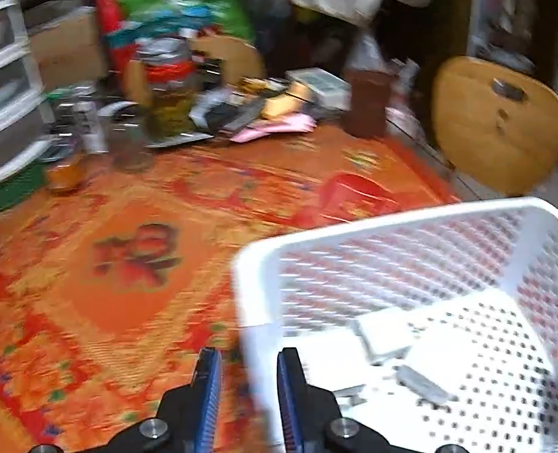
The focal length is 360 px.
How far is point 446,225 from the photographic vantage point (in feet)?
0.945

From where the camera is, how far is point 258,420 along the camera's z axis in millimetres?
274

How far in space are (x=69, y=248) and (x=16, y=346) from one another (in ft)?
0.546

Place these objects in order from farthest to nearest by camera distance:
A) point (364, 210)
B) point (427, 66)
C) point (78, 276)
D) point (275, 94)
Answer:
point (427, 66) > point (275, 94) > point (364, 210) > point (78, 276)

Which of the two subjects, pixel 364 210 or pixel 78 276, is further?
pixel 364 210

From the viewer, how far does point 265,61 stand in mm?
1135

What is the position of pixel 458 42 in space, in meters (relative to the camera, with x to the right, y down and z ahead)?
(1.078, -1.113, 1.777)

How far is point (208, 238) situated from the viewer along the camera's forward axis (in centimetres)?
45.2

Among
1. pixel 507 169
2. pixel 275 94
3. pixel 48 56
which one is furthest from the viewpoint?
pixel 507 169

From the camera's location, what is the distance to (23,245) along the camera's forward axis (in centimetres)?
46.0

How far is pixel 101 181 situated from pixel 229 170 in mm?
230

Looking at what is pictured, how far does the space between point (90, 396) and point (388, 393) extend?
0.278 metres

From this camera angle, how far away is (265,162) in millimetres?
589

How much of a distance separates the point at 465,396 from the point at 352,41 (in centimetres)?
90.3

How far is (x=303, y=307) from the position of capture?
29.9cm

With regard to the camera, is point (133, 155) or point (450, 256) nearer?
point (450, 256)

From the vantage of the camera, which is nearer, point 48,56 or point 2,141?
point 2,141

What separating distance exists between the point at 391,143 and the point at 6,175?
0.711 metres

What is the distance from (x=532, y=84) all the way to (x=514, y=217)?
75.6 centimetres

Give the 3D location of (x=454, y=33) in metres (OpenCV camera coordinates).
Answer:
(1.042, -1.148, 1.736)

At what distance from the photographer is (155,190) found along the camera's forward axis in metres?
0.544

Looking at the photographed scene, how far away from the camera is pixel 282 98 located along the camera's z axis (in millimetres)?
670

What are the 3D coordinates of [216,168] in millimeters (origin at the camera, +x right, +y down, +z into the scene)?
(-101, -94, 579)
